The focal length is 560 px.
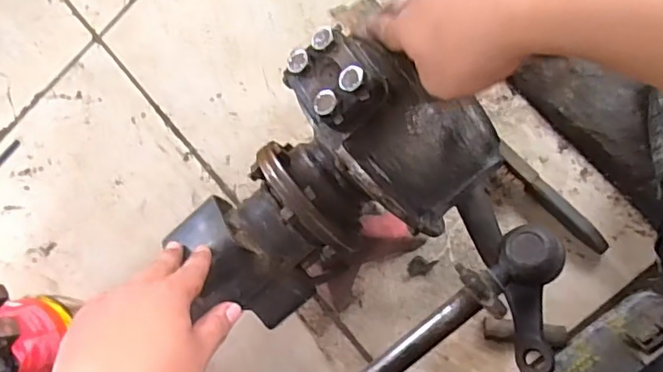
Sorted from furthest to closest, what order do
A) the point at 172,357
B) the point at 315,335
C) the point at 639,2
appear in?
the point at 315,335 > the point at 172,357 > the point at 639,2

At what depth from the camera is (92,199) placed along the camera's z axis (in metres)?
0.880

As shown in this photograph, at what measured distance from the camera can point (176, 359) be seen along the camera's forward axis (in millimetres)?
349

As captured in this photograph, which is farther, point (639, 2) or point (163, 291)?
point (163, 291)

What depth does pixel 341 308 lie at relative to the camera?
0.797 m

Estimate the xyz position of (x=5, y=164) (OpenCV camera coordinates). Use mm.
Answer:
(-521, -35, 898)

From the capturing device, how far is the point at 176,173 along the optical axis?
850mm

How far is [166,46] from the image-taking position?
0.849 meters

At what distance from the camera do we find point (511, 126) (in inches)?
29.71

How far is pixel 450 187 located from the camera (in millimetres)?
450

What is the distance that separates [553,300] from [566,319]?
2.8 cm

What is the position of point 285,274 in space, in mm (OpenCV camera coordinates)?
(-44, 84, 538)

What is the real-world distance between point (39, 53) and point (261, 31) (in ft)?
1.190

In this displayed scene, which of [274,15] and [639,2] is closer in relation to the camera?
[639,2]

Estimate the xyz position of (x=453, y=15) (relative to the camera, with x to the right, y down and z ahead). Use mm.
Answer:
(66, -92, 304)

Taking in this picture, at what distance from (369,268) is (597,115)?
0.355 m

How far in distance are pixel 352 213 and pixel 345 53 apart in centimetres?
15.2

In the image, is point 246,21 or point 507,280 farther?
point 246,21

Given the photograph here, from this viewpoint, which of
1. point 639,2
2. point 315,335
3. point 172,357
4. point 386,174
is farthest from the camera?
point 315,335

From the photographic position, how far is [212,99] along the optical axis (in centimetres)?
83.7

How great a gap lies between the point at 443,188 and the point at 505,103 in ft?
1.166

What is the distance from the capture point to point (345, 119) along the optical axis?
0.399 m

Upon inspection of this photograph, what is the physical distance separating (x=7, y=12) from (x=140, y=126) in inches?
11.35
